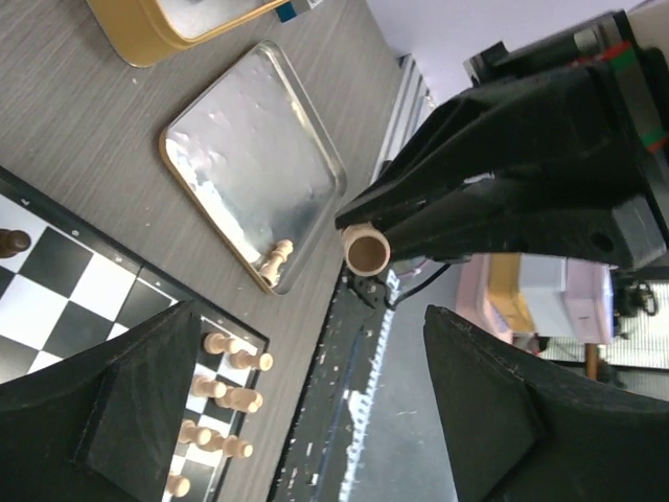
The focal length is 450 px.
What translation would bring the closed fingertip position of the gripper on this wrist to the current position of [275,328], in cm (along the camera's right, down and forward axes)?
(-4.8, 5.5, 27.9)

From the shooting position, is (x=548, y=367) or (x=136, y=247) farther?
(x=136, y=247)

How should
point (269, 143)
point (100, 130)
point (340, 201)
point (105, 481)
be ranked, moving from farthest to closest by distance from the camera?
point (340, 201) > point (269, 143) > point (100, 130) > point (105, 481)

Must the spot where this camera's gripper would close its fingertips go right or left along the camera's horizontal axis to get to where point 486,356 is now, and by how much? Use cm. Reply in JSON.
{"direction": "right", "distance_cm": 4.1}

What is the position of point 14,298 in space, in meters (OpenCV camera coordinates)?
(-0.172, 0.026, 0.235)

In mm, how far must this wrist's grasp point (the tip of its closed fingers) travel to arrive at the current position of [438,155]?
75

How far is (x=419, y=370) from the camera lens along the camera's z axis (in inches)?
26.65

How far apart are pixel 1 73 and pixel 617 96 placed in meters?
0.30

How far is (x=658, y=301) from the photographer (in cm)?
343.3

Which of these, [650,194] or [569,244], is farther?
[569,244]

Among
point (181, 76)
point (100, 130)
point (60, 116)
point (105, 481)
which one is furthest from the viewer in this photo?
point (181, 76)

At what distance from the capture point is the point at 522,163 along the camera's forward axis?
0.15m

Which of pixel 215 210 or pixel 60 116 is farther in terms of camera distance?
pixel 215 210

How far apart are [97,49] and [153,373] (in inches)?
10.99

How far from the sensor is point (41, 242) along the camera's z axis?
0.812 feet

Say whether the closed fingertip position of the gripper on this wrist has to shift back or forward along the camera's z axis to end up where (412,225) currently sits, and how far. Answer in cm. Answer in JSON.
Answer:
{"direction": "forward", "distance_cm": 5.3}

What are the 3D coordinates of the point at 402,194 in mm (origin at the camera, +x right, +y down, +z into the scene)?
(28, -23, 186)

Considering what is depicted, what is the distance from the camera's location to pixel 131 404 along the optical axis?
9.3 centimetres

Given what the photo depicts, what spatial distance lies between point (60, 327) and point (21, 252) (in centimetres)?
4.7

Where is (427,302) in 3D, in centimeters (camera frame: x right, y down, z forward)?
(14.4, 8.1, 71.5)

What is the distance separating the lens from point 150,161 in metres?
0.33

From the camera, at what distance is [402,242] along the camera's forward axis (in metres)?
0.20

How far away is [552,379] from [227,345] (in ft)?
0.91

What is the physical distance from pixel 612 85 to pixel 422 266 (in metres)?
0.58

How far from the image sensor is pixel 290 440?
439 mm

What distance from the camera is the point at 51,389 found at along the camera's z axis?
72mm

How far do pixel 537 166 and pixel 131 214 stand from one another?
26.1 cm
